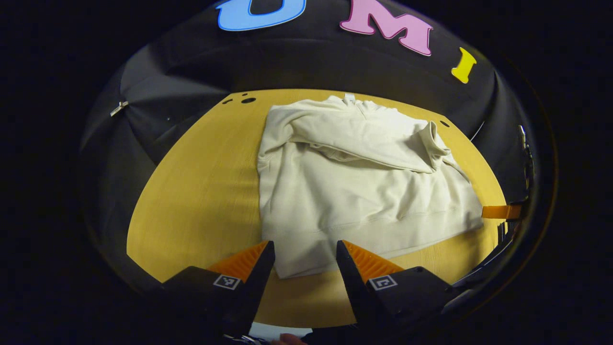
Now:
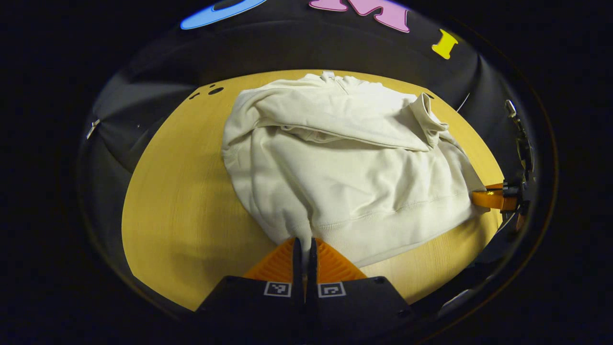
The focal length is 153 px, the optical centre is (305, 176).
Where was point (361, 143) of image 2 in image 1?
[374, 163]
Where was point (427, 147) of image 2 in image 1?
[431, 169]
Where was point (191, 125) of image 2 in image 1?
[223, 128]
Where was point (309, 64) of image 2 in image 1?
[334, 85]
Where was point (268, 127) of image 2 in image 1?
[298, 143]
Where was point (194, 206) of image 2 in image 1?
[220, 197]
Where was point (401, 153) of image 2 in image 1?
[407, 173]
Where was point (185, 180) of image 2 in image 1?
[214, 175]
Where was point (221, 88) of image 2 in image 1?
[253, 98]
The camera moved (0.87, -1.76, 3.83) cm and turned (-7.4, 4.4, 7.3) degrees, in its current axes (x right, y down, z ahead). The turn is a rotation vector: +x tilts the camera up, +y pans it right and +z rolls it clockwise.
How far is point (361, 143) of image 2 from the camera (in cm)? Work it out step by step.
Same point in image 1: (374, 163)
Lens distortion: too large to triangulate
Depth by eye: about 18.6 cm
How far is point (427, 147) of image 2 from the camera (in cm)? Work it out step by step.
Same point in image 1: (431, 169)
Lens distortion: too large to triangulate
Depth by eye: about 18.8 cm
